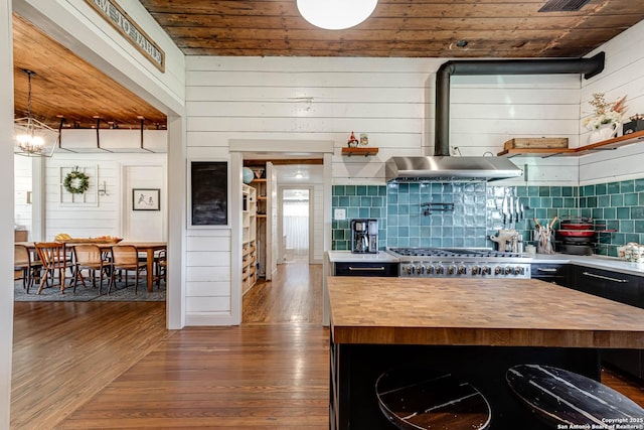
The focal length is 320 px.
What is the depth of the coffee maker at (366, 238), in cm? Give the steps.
Opposite edges: (364, 218), (364, 253)
True size ≈ 36.7 cm
Size in pixels = 253 - 218 = 35 px
Depth = focal length * true size / size in pixels = 320 * 36.7 / 35 = 335.5 cm
